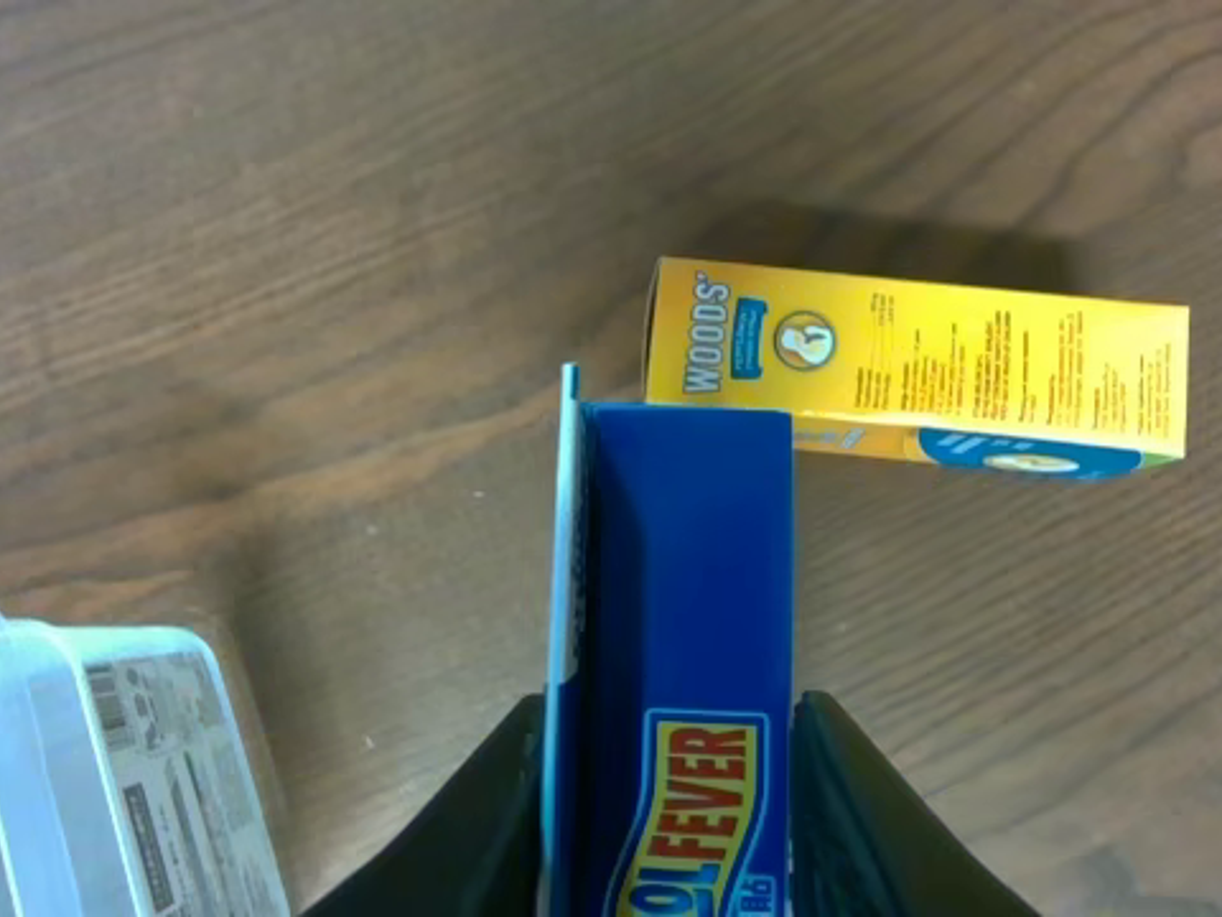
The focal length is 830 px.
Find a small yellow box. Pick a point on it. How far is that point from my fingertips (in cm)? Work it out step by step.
Where the fingertips would meet: at (672, 758), depth ≈ 9.5 cm
Small yellow box: at (968, 378), depth ≈ 21.3 cm
Forward = object depth - fingertip depth = 21.3 - 9.5 = 11.8 cm
Right of the fingertips ≈ 7.6 cm
Down from the fingertips ≈ -5.5 cm
Straight-line distance = √(forward² + right² + down²) = √(11.8² + 7.6² + (-5.5)²) = 15.1 cm
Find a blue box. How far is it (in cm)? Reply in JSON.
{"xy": [673, 551], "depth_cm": 8.7}
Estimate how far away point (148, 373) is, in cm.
28.9
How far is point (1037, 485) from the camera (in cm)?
26.6
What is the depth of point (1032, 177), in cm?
28.4
